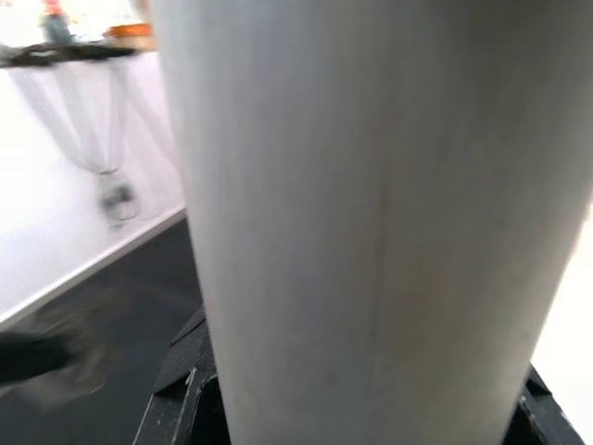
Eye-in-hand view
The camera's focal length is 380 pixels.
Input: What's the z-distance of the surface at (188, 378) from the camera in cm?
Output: 6.4 centimeters.
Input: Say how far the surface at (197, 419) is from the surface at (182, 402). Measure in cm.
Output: 0.4 centimeters.
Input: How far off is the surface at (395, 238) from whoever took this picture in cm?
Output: 4.4 centimeters.
